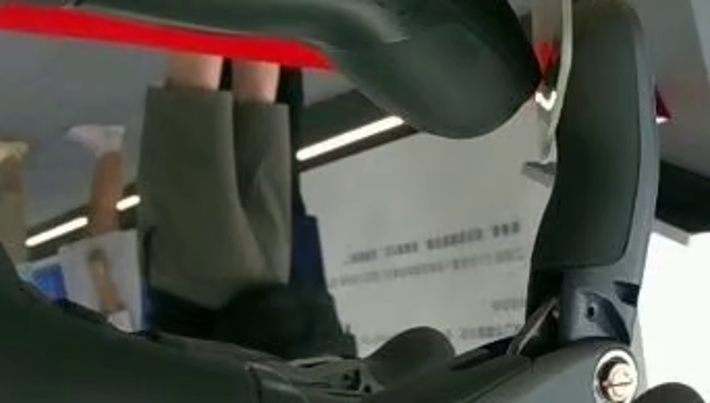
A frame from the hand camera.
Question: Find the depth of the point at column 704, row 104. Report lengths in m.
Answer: Approx. 1.178 m

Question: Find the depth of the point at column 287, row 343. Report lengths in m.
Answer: Approx. 2.266 m

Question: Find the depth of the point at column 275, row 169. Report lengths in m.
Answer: Approx. 2.541 m

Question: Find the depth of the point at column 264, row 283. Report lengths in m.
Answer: Approx. 2.398 m

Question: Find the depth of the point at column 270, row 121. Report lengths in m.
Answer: Approx. 2.553 m

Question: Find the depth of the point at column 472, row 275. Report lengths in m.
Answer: Approx. 4.139 m

